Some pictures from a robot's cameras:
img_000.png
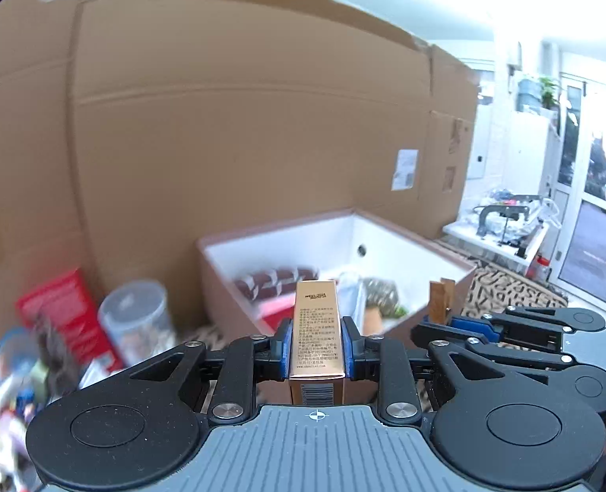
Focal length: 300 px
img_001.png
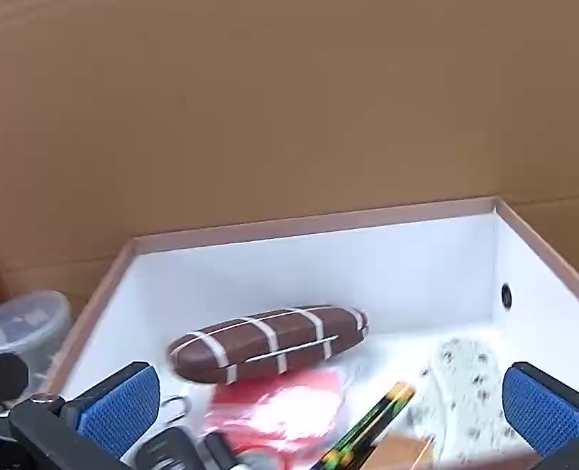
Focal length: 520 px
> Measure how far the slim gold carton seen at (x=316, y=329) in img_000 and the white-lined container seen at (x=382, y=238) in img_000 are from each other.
40.2 cm
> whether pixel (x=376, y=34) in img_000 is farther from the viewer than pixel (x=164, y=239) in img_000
Yes
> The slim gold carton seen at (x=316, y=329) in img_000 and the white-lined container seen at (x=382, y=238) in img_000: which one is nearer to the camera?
The slim gold carton
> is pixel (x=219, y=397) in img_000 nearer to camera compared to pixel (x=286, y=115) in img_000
Yes
